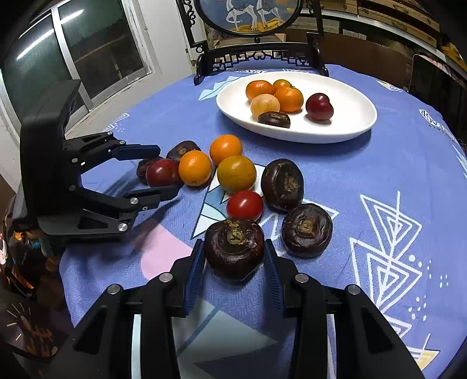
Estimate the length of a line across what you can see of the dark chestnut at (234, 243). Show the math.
Physical size ≈ 4.2 cm
Edge pixels: (233, 280), (235, 218)
Size in the image = √((235 - 233)² + (280 - 218)²) = 62 px
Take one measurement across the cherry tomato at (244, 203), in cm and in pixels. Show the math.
Physical size ≈ 2.9 cm
Edge pixels: (227, 201), (263, 207)
Size in the image = √((263 - 227)² + (207 - 201)²) = 36 px
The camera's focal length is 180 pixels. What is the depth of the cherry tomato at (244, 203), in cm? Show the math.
Depth = focal length · physical size / size in the image = 180 · 2.9 / 36 = 14.5 cm
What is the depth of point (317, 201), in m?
0.154
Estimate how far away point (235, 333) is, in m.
0.100
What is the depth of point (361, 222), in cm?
13.2
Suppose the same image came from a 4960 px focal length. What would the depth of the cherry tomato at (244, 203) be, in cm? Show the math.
Depth = focal length · physical size / size in the image = 4960 · 2.9 / 36 = 399.6 cm
